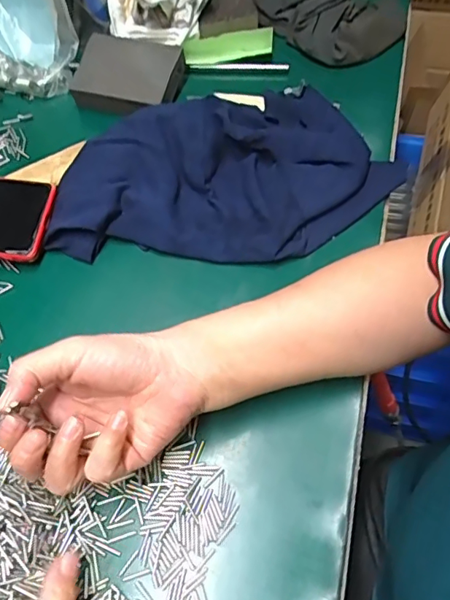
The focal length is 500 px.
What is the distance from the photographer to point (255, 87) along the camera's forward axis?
1.805ft

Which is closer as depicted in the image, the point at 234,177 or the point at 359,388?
the point at 359,388

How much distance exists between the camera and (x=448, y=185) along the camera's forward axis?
2.006 ft

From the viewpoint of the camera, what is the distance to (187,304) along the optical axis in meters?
0.406

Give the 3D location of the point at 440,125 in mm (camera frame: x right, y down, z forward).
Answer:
(288, -233, 697)

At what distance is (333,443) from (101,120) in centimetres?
38.7

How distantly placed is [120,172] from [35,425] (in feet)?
0.788

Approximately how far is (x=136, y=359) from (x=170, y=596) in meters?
0.144

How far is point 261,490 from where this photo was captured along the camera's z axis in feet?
1.062

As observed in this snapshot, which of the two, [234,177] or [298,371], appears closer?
[298,371]

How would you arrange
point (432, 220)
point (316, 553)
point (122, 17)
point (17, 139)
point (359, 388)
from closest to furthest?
1. point (316, 553)
2. point (359, 388)
3. point (17, 139)
4. point (122, 17)
5. point (432, 220)

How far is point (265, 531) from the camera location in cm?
31.2

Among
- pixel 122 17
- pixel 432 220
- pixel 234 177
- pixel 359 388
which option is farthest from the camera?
pixel 432 220

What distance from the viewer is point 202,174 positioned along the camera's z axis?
0.443 meters

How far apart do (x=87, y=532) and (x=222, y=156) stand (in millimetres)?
318

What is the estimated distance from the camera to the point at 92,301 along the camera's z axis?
408mm

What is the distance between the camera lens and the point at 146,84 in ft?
1.620

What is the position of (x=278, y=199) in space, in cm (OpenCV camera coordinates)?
(4.4, -8.3, 42.4)

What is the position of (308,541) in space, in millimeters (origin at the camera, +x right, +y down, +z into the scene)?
(51, 149, 307)

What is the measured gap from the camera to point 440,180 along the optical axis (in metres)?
0.643

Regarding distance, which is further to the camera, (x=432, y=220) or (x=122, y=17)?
(x=432, y=220)

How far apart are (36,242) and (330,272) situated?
23.6cm

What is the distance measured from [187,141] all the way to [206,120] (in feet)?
0.079
